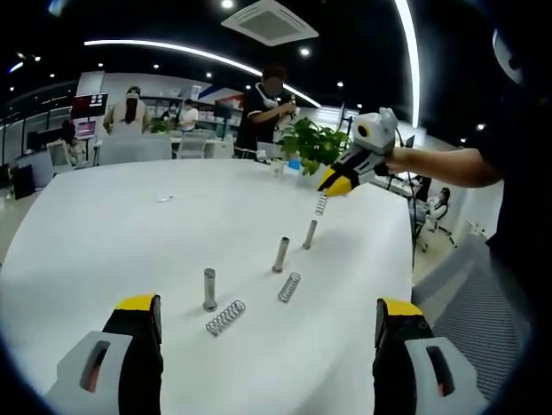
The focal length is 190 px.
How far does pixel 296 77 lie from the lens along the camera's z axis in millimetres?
4072

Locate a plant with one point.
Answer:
(312, 143)

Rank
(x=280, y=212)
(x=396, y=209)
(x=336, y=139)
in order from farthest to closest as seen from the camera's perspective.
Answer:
(x=396, y=209)
(x=336, y=139)
(x=280, y=212)

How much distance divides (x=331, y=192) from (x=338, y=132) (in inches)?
25.89

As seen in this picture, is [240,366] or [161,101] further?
[161,101]

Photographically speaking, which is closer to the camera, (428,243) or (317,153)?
(317,153)

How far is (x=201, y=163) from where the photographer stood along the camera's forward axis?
3.229ft

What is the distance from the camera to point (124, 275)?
0.593 feet

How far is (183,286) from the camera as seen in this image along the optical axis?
0.205 metres

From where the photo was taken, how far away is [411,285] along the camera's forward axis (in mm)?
282

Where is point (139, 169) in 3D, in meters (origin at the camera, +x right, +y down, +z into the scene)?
(-0.613, -0.177, 0.675)

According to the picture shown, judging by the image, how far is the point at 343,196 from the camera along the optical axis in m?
0.876

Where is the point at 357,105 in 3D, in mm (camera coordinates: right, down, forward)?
(2235, -2822, 4284)

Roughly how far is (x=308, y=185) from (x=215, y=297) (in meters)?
0.769

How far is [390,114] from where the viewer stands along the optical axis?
0.248 meters

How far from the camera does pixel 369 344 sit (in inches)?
6.43

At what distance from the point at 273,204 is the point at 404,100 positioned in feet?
15.433

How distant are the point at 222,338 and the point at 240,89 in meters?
5.852
